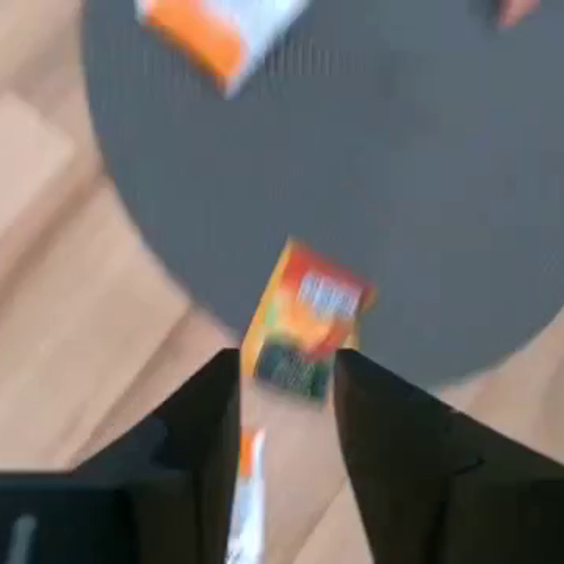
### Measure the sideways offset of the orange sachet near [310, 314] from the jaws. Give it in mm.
Right by 26 mm

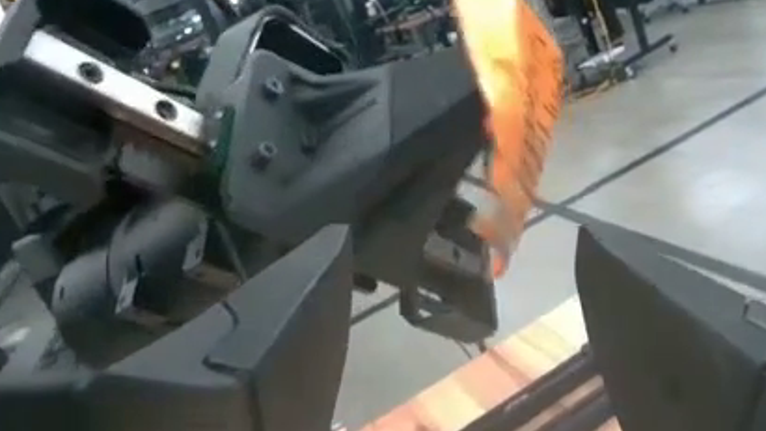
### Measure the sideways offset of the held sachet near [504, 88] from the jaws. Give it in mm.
Right by 8 mm

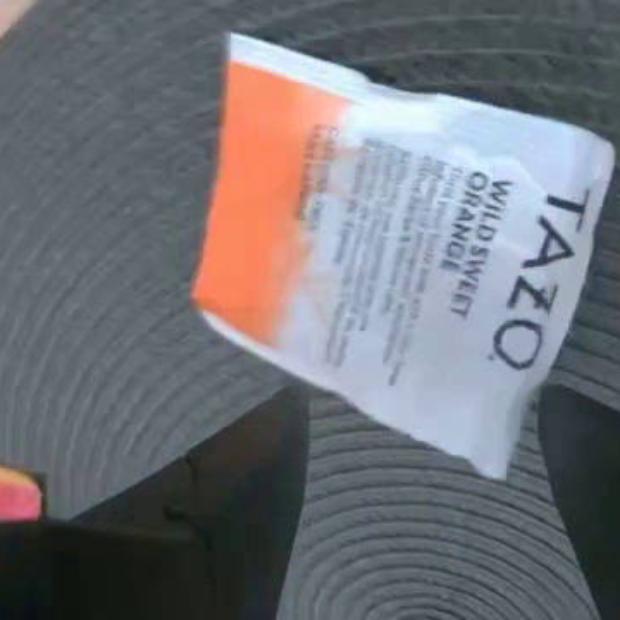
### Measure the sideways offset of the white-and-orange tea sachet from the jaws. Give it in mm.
Left by 6 mm

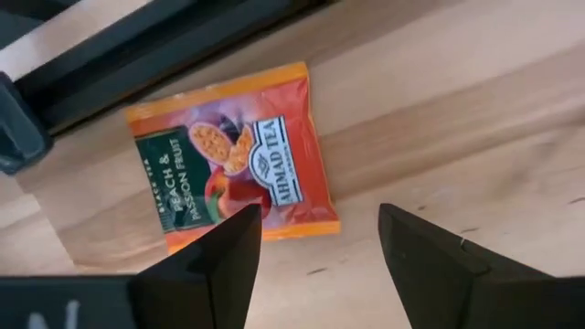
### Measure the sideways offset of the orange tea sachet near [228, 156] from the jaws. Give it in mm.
Left by 36 mm

